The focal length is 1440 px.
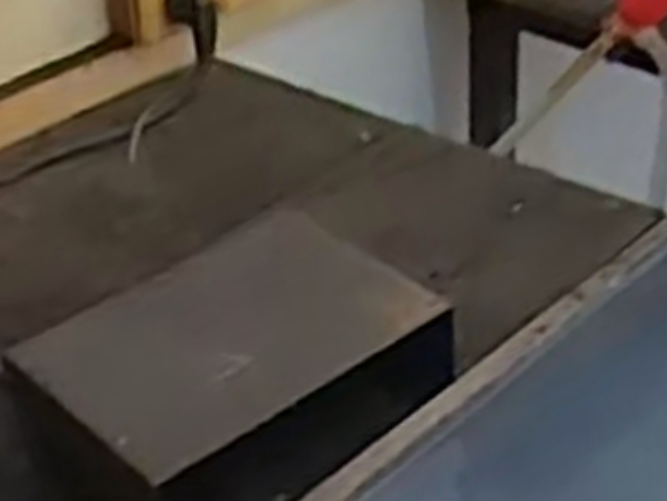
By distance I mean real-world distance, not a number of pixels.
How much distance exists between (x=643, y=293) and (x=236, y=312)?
261mm

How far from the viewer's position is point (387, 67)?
158.4 cm

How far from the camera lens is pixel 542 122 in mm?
1495

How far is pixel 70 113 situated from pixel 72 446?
48.2cm

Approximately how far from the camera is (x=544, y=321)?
826mm

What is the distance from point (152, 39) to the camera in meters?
1.229

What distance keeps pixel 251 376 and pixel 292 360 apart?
23mm

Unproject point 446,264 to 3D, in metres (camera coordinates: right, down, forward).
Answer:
(0.081, 0.010, 1.022)

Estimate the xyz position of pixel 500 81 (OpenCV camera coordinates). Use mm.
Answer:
(187, -189, 1605)

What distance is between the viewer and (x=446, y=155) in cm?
115.2

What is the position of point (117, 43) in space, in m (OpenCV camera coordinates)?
(-0.181, -0.174, 1.237)

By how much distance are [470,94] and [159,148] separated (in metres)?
0.530

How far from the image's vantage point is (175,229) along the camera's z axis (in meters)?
1.067

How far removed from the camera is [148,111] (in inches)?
48.07

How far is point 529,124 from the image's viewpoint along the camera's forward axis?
4.984ft

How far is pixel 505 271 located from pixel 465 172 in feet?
0.421

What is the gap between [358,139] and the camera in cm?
119.9
